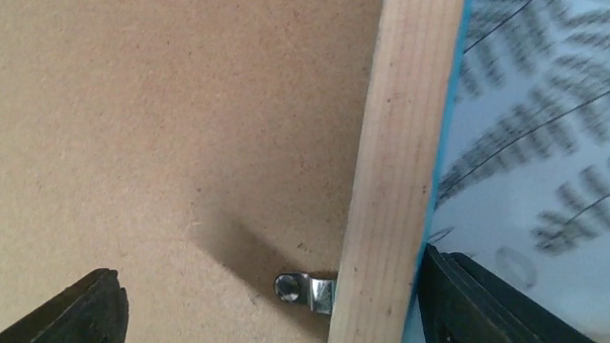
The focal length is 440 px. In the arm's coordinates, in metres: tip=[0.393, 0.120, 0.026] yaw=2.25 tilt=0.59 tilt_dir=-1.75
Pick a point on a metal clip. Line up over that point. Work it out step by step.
Metal clip: pixel (302, 290)
Going straight down, the gripper lands at: (300, 268)
Offset right in the picture: about 0.001 m
Offset up in the picture: about -0.006 m
Picture right, in the arm's axes = (cos(yaw), sin(yaw)) = (cos(2.25), sin(2.25)) = (-0.628, 0.778)
Picture up, in the arm's axes = (-sin(yaw), cos(yaw)) = (-0.778, -0.628)
Move = offset right * picture right + offset up * picture up = 0.001 * (-0.628, 0.778) + (-0.006) * (-0.778, -0.628) = (0.004, 0.005) m
Target = tip + move = (0.393, 0.120) + (0.004, 0.005) = (0.397, 0.125) m
Length of the move = sqrt(0.004^2 + 0.005^2) = 0.006 m
Lined up to begin with (within 0.02 m)? 0.006 < 0.02, so yes
